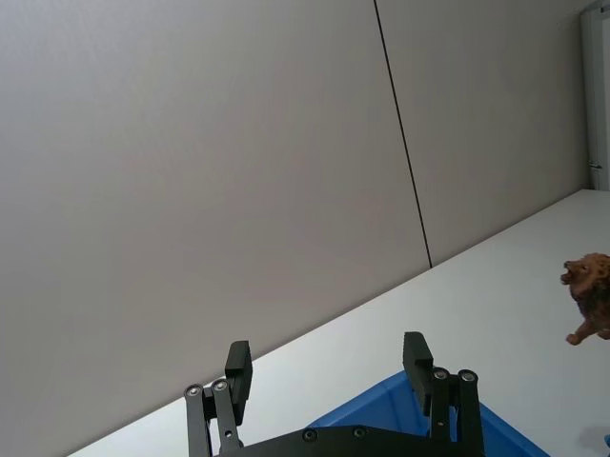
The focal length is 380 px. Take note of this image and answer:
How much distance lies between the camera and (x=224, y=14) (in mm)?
477

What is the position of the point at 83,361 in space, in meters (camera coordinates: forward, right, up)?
(0.468, -0.281, -0.175)

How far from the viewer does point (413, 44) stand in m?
0.591

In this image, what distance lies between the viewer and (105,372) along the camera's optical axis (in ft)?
1.579

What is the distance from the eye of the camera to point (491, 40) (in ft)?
2.113

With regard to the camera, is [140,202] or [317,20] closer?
[140,202]

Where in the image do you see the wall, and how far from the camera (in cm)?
(191,144), 48.3 cm

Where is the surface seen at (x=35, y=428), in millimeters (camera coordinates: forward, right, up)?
(457, -332, -253)

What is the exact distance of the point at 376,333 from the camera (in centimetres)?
53.7

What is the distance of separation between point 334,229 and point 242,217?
0.149m

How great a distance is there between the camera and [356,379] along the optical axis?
1.523ft

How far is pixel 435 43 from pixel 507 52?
0.160m

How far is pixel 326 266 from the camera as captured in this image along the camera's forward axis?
1.953 feet

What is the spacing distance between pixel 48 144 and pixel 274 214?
0.285 m

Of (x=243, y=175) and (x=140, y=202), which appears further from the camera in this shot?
(x=243, y=175)

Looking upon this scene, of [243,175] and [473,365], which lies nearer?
[473,365]

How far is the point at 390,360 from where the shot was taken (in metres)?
0.479

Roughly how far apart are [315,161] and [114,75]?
281 mm
